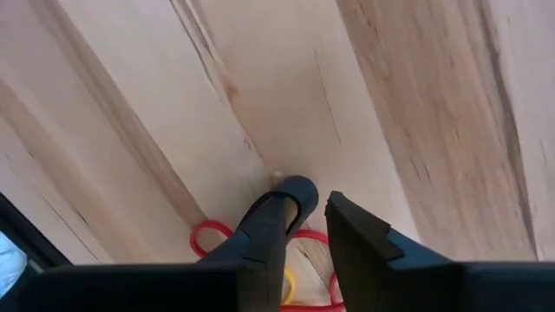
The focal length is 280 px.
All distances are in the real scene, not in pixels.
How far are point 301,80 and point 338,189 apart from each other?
4.8cm

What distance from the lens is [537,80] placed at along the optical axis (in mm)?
92

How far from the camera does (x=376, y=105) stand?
0.332ft

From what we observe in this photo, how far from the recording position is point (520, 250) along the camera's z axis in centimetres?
12.4

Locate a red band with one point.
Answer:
(208, 234)

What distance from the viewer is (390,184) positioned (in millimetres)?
115

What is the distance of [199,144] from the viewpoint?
4.57 inches

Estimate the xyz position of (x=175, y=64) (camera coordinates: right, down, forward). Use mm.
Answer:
(-39, -34, 102)

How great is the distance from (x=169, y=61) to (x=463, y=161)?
0.383 feet

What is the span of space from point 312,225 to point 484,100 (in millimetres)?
83

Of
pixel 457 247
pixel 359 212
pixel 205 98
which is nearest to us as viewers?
pixel 359 212

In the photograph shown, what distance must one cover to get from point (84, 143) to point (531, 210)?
191mm

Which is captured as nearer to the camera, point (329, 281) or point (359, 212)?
point (359, 212)

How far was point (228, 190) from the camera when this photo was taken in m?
0.125

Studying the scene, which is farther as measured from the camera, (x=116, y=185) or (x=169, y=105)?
(x=116, y=185)

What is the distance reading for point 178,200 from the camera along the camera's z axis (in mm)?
131

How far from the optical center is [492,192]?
0.113m

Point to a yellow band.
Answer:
(286, 282)

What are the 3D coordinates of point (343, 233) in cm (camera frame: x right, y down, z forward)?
(1.8, 2.2, 8.2)
